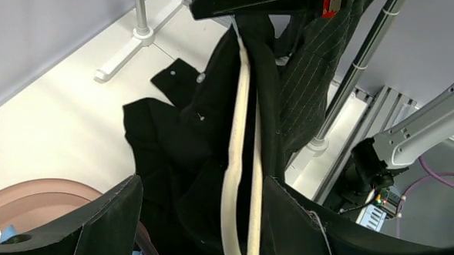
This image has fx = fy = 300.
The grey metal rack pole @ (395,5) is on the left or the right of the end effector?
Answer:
To reach the grey metal rack pole @ (395,5), the hand has to go right.
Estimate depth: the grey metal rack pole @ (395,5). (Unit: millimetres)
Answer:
From where the picture was taken, the grey metal rack pole @ (395,5) is about 383 millimeters away.
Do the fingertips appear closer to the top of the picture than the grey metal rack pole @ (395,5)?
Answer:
No.
